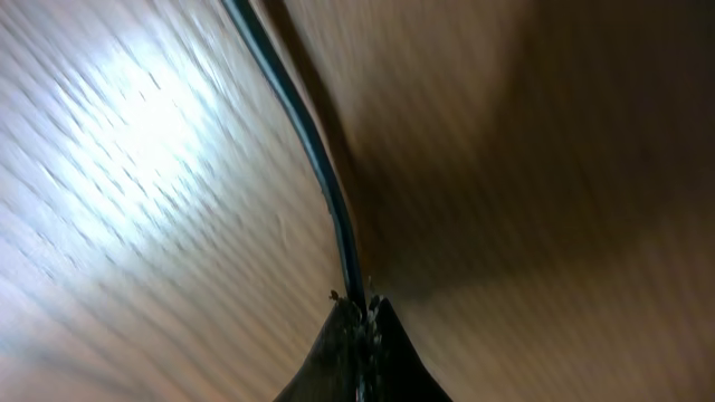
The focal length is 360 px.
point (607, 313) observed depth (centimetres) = 11
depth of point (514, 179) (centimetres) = 9
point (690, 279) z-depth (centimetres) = 11
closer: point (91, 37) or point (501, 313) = point (91, 37)
